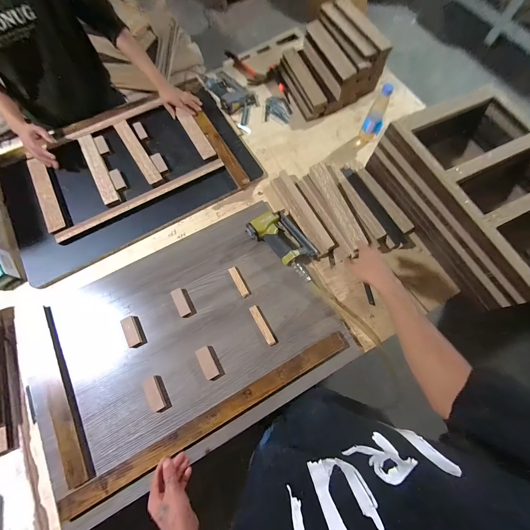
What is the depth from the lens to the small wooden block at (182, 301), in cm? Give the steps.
Edges: (176, 288), (188, 317)
Physical size across the view ≈ 8.6 cm
Size in pixels = √((188 − 176)² + (317 − 288)²) = 31 px
Focal length ≈ 240 px
Distance = focal length × physical size ÷ size in pixels = 240 × 8.6 ÷ 31 = 66.6 cm
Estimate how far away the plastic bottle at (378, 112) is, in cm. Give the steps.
Edges: (392, 85), (363, 142)
Physical size across the view ≈ 22.2 cm
Size in pixels = √((392 − 363)² + (142 − 85)²) = 64 px
Distance = focal length × physical size ÷ size in pixels = 240 × 22.2 ÷ 64 = 83.2 cm
